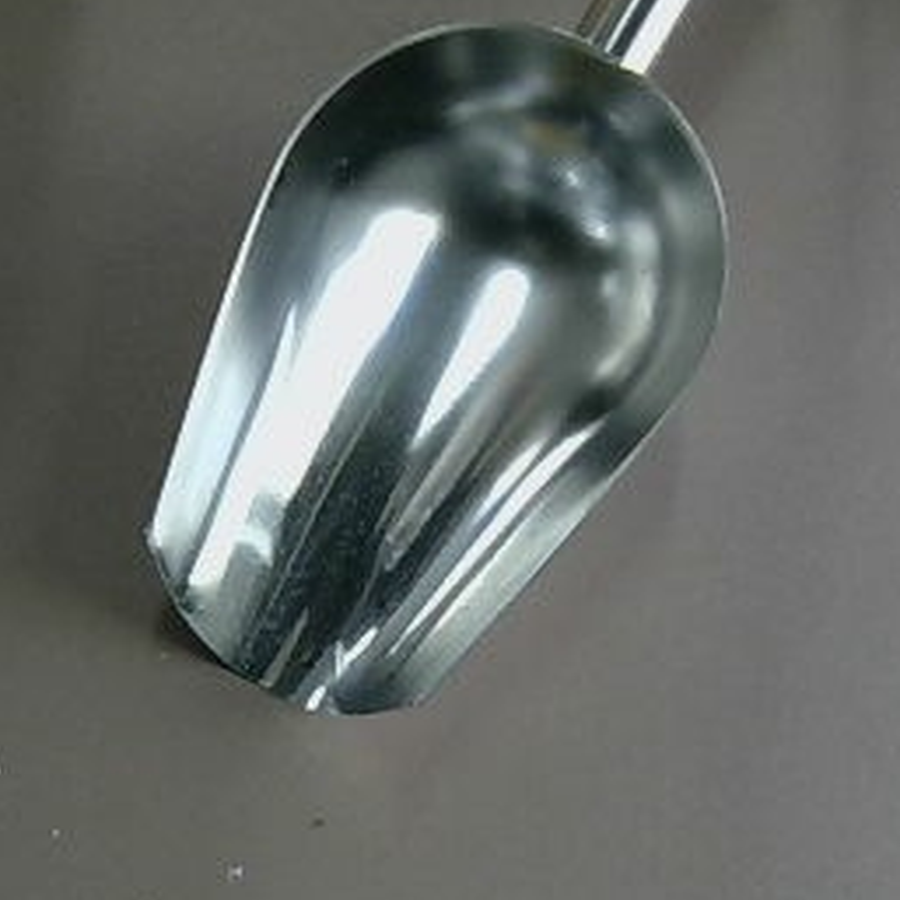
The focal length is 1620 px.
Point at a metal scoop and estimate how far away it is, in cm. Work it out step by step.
Pixel: (442, 400)
Opposite edges: (274, 165), (713, 329)
Span in the image = sqrt((713 - 274)^2 + (329 - 165)^2) = 469 px
Real span ≈ 9.7 cm
Distance from the camera = focal length * real span / span in the image = 1620 * 9.7 / 469 = 33.5 cm
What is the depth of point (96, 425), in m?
0.366
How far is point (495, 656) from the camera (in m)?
0.362
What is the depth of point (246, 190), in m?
0.376
